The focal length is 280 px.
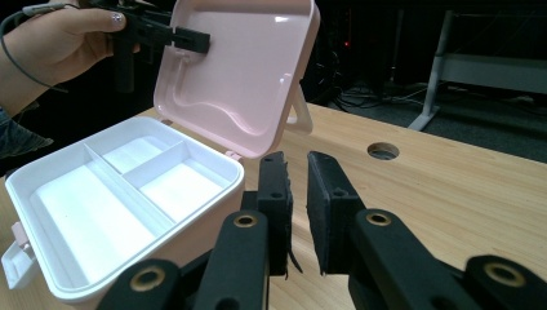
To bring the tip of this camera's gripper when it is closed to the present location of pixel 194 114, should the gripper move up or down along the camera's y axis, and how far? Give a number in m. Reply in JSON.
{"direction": "up", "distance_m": 0.058}

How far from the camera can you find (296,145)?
0.501m

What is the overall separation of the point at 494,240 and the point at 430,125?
5.032ft

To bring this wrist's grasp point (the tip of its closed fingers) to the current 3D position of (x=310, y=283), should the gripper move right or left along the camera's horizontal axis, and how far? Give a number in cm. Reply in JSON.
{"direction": "right", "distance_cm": 3.0}

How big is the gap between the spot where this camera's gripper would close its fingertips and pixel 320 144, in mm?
391

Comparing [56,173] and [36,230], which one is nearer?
[36,230]

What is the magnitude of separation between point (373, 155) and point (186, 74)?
312mm

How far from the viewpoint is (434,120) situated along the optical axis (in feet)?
5.538

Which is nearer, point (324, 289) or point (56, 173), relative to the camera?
point (324, 289)

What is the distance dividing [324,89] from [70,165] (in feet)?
5.791

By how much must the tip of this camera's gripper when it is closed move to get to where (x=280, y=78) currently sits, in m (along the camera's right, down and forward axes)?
(-0.001, -0.085, 0.174)

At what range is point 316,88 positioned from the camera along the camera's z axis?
6.079 feet

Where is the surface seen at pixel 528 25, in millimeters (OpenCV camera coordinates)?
(1318, -669, 1444)

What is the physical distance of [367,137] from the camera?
0.495 metres

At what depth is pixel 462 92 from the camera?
191.8cm

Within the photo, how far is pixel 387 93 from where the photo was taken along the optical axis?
6.587ft

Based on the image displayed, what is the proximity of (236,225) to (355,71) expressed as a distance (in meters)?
2.283

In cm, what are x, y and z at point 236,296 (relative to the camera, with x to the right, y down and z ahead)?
(-0.6, 2.4, 4.8)

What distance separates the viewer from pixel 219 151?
51.5 centimetres

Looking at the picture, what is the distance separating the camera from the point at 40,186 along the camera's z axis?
0.309 m

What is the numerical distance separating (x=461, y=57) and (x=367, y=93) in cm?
68.1

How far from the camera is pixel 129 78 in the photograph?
370 mm

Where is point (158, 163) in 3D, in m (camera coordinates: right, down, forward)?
(-0.121, 0.009, 0.296)

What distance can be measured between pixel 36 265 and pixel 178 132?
0.171 metres

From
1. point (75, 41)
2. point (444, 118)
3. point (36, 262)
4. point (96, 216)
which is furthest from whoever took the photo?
point (444, 118)

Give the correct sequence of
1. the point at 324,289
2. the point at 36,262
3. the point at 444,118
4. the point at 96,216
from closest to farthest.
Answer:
the point at 36,262 < the point at 96,216 < the point at 324,289 < the point at 444,118

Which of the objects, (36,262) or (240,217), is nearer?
(240,217)
